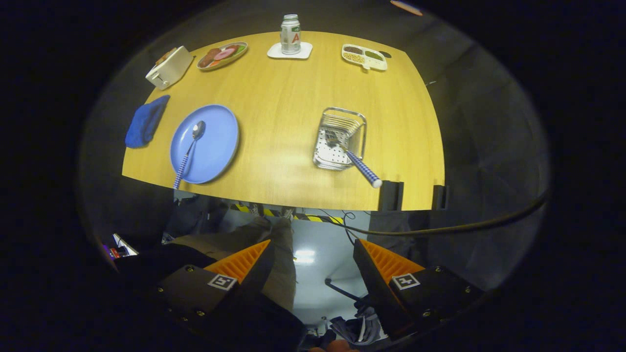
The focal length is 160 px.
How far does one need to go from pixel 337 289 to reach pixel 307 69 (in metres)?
1.332

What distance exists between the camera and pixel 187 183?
30.2 cm

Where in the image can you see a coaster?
(278, 52)

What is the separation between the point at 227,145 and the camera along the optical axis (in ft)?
0.993

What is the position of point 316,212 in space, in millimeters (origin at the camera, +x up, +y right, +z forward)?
(-247, -2, 1116)

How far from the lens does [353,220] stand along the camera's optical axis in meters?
1.108

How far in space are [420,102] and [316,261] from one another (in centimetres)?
125.5

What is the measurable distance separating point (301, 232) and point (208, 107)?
1.037 m

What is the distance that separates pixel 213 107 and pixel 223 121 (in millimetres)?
61

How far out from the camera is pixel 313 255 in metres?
1.085

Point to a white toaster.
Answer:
(169, 67)

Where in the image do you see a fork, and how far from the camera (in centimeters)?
(353, 159), 22.7 centimeters

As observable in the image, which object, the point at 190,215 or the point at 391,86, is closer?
the point at 391,86

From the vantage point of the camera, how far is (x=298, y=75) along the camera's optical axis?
0.335 meters

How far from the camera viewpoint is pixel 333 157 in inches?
12.77

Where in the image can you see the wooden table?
(283, 98)

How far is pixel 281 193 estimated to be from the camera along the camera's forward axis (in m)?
0.322

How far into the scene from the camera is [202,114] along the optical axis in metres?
0.293

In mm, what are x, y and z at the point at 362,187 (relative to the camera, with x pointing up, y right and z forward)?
(-13, 98, 337)

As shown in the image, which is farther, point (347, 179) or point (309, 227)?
point (309, 227)

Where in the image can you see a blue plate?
(211,146)

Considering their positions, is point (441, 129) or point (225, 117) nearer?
point (225, 117)

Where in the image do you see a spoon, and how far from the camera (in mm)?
(190, 150), 296 mm
